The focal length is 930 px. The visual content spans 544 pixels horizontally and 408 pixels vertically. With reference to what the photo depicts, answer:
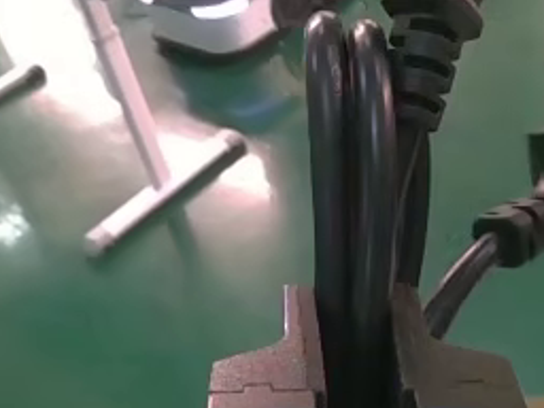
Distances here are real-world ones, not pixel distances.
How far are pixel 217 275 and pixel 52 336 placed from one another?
35.9 cm

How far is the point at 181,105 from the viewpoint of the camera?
2463 millimetres

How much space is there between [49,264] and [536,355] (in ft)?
3.51

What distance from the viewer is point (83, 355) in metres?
1.81

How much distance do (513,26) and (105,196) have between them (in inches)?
44.18

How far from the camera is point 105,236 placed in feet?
6.73

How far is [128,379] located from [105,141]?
83.5cm

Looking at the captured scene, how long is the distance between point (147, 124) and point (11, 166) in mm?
522

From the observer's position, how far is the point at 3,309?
1971 millimetres

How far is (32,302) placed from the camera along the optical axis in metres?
1.97

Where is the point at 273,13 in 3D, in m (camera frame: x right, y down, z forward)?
(0.004, -0.517, 2.629)

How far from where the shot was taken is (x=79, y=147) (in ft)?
7.86

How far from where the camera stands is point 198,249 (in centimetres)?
199.8

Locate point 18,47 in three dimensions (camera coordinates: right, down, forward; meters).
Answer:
(-0.769, -0.466, 2.892)

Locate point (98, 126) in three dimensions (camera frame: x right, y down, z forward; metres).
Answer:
(-0.448, -0.195, 2.449)

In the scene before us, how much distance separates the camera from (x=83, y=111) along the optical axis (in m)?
2.52

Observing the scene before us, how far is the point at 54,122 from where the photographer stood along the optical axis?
8.246 feet
